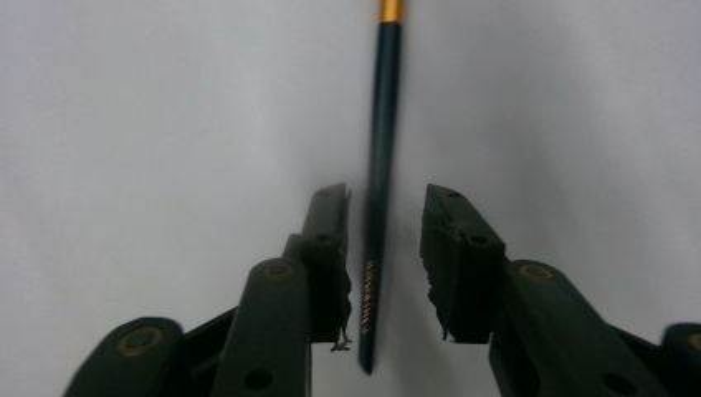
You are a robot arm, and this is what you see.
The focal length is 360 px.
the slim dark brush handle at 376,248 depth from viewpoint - 11.6 cm
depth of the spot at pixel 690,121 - 11.4 cm
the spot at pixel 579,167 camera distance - 11.6 cm
